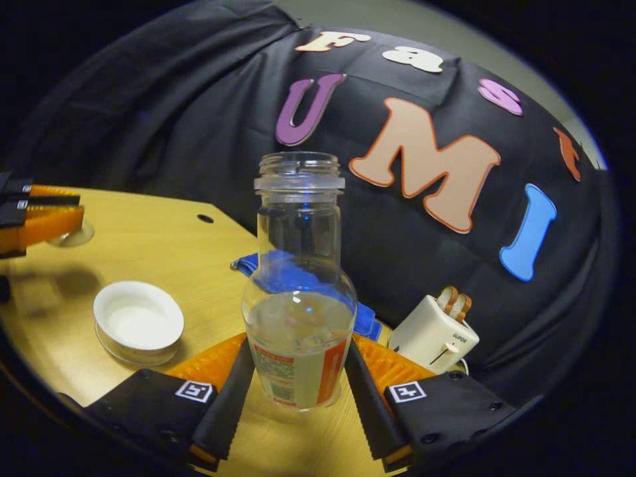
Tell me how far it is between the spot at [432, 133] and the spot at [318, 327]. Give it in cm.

about 55.3 centimetres

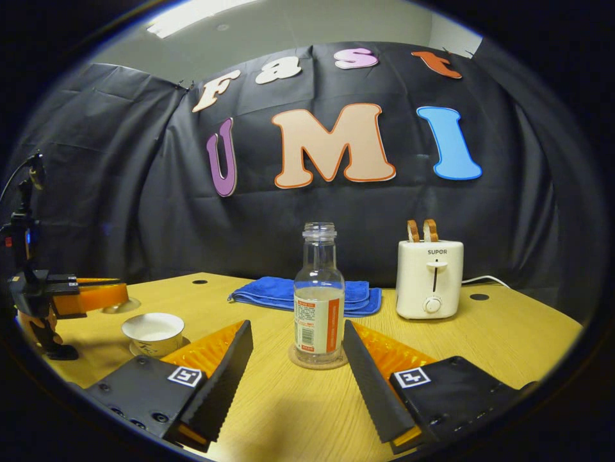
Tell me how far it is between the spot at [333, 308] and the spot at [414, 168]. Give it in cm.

about 45.3 centimetres

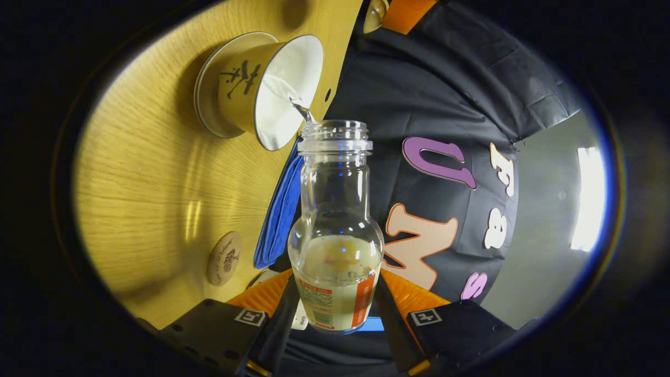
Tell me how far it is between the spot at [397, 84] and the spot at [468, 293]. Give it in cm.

about 105.8 centimetres

